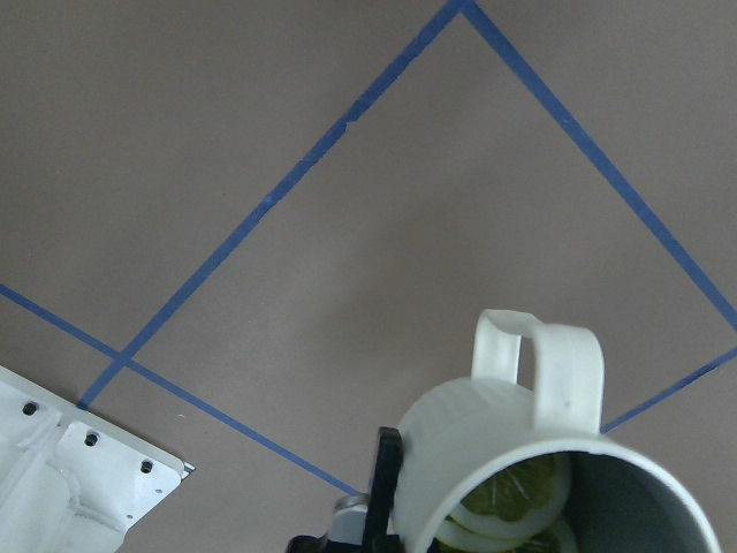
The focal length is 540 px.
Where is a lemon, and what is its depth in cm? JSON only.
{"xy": [523, 498], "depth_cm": 22.2}
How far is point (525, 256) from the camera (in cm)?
41.8
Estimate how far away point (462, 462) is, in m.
0.177
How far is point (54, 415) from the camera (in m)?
0.482
